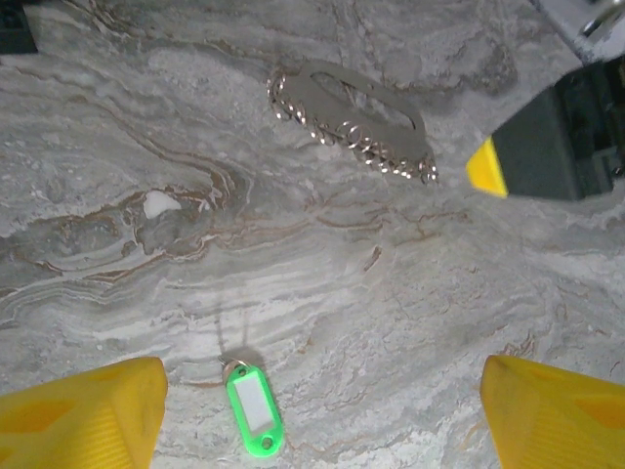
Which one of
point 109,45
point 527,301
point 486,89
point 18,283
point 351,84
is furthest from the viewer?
point 486,89

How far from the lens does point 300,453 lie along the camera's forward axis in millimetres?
210

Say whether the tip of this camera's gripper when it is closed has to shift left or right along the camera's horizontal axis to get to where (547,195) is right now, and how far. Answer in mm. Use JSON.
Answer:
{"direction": "right", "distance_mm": 118}

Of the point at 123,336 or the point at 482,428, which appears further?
the point at 482,428

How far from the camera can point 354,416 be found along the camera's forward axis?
227 mm

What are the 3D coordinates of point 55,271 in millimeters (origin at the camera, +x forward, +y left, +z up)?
(205, 142, -19)

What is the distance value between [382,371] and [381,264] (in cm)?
7.4

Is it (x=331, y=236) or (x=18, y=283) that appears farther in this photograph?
(x=331, y=236)

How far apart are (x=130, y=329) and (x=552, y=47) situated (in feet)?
1.951

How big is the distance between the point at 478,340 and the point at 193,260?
0.208 m

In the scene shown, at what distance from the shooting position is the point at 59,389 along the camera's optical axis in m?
0.074

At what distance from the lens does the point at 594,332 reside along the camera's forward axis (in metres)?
0.321

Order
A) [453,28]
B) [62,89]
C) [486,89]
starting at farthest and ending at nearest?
[453,28]
[486,89]
[62,89]

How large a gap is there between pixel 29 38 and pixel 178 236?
0.164 metres

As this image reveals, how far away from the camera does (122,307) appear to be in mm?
209

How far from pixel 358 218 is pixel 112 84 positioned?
0.196 meters

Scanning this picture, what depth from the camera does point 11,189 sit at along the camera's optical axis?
214mm

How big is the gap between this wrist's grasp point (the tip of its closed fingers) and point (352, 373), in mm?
155

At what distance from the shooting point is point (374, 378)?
0.791 feet

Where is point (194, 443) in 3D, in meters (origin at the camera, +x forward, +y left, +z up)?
(0.195, 0.063, -0.107)

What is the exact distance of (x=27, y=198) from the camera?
0.215 meters

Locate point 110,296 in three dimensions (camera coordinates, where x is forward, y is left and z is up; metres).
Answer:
(0.209, 0.114, -0.034)

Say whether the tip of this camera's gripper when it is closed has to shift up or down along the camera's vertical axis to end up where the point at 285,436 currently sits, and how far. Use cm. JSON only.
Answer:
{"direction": "down", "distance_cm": 7.6}

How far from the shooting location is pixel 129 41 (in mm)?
281

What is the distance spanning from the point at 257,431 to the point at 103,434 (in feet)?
0.500

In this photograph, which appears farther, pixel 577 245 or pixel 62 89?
pixel 577 245

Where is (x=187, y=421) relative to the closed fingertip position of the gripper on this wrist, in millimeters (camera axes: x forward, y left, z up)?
(105, 69, -62)
